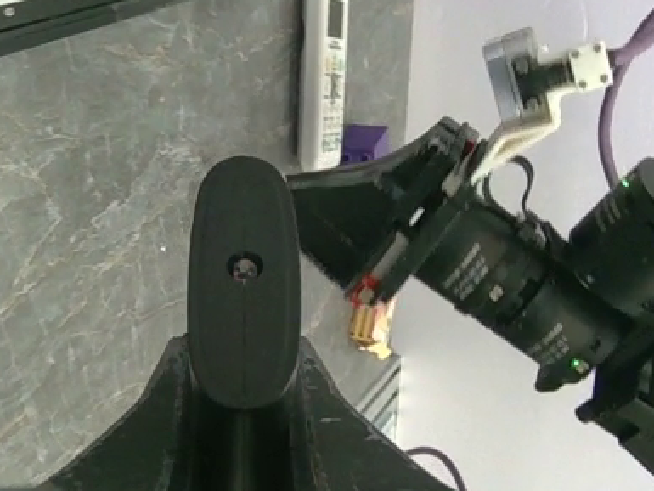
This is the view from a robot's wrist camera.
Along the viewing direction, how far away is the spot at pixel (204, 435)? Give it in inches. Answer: 3.8 inches
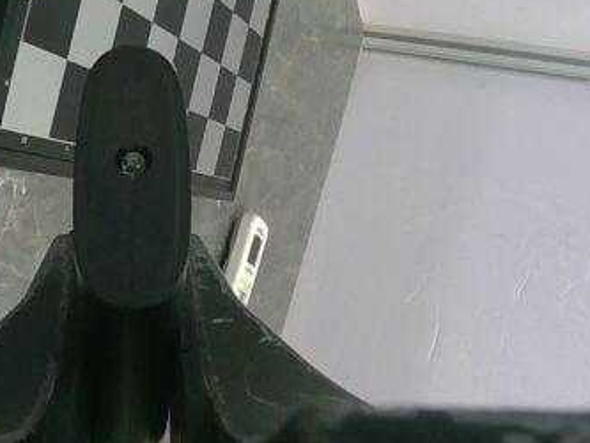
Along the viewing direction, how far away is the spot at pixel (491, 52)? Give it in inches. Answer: 39.2 inches
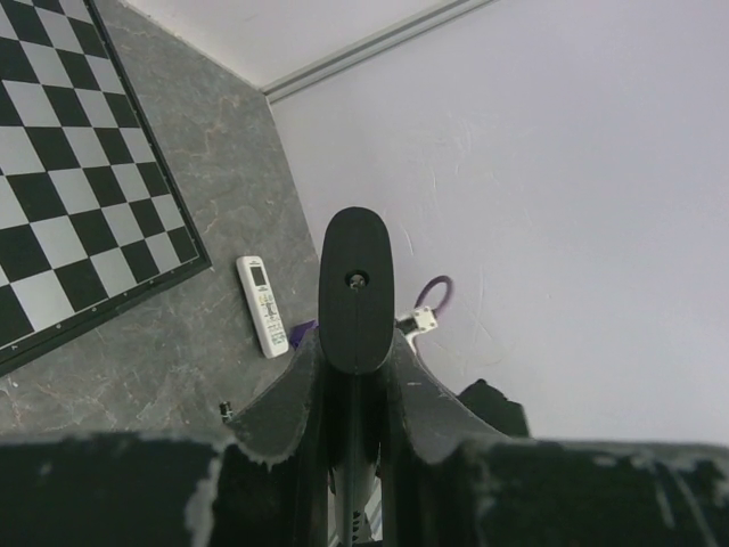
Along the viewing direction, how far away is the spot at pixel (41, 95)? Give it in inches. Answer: 15.3 inches
